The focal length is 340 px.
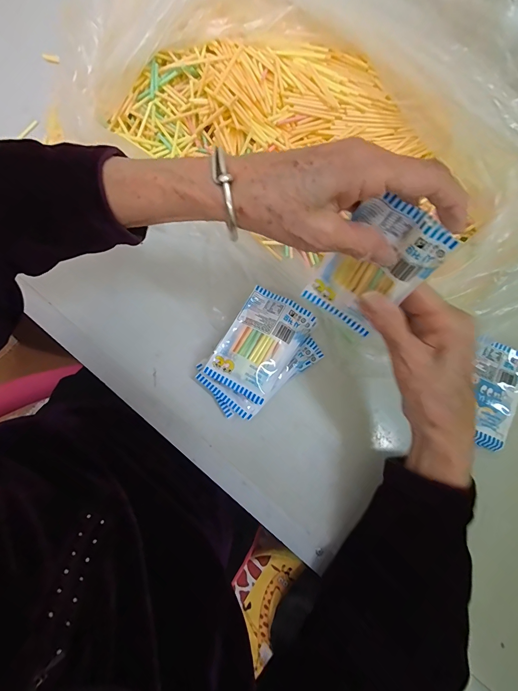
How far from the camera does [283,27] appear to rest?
36.3cm

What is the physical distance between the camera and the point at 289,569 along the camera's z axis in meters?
0.634

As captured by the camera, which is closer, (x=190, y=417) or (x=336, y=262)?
(x=336, y=262)

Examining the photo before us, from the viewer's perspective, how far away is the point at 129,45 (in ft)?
1.160

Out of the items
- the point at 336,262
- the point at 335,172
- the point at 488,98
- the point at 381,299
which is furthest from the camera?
the point at 488,98

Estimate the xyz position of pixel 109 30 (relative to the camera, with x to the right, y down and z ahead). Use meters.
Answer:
(-0.155, -0.327, 0.348)

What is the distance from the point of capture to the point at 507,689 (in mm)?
328

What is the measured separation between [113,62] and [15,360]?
0.533 metres

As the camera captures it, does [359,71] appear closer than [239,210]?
No

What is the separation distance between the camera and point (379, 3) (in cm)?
35.4

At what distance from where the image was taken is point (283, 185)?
0.177m

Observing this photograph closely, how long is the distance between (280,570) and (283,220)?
67.2 centimetres

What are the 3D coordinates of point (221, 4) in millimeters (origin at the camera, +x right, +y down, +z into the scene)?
(-41, -369, 363)

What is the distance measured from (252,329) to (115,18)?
0.354 m

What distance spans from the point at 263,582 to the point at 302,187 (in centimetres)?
70.5

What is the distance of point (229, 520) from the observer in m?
0.388

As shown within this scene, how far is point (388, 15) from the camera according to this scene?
35.7cm

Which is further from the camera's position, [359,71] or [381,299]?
[359,71]

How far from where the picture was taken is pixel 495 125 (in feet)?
1.018

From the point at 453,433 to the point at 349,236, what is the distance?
14.4 centimetres

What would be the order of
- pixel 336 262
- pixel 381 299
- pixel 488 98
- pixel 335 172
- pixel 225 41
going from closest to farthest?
1. pixel 335 172
2. pixel 381 299
3. pixel 336 262
4. pixel 488 98
5. pixel 225 41

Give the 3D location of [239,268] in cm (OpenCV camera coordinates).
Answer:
(-2.2, -8.5, 37.3)

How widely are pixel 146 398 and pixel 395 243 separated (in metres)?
0.278
